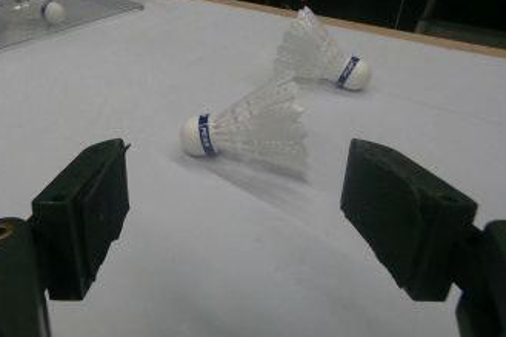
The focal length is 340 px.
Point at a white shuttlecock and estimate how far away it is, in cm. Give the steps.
Position in the image: (311, 56)
Endpoints: (286, 31), (344, 86)
Span in the image = √((344 − 286)² + (86 − 31)²) = 80 px
Actual span ≈ 6.9 cm
Distance from the camera = focal length × actual span / span in the image = 340 × 6.9 / 80 = 29.3 cm
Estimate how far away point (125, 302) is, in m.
0.14
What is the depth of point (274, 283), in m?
0.15
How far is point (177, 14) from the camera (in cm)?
47.3
